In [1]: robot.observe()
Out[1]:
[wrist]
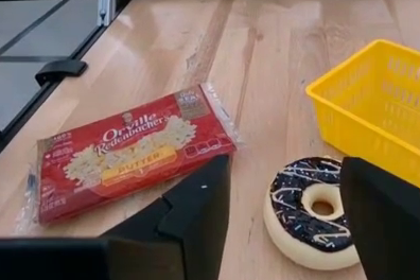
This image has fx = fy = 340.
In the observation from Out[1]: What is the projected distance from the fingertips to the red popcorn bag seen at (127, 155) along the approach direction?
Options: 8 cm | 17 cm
17 cm
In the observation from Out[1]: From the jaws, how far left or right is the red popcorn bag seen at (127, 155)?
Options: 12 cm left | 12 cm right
12 cm left
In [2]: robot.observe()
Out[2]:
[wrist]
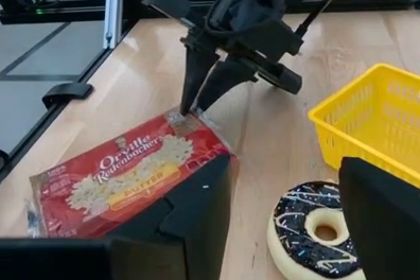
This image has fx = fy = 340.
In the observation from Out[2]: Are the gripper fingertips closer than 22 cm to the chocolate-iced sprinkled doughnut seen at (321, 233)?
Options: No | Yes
Yes
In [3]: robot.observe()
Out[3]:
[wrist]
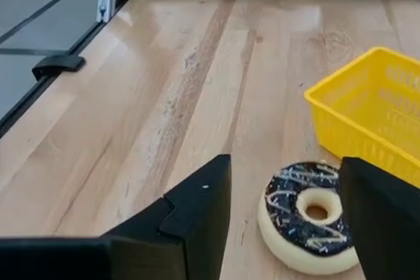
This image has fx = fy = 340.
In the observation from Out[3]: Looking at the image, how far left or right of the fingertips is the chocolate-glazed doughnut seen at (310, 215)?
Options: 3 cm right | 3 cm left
3 cm right
